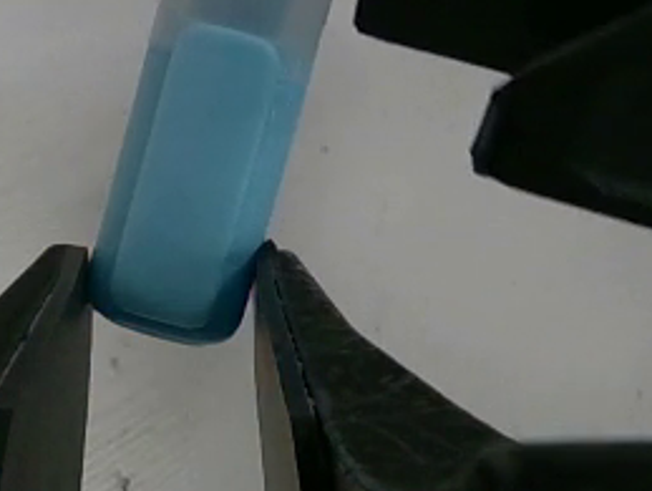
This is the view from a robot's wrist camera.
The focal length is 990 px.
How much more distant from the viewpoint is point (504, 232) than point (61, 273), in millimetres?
268
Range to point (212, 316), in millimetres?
137
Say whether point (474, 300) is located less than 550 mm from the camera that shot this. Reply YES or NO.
YES
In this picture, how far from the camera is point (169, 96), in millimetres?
133
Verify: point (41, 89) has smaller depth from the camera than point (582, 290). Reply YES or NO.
YES
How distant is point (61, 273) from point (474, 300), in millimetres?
266
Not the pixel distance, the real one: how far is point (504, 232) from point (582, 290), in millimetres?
56
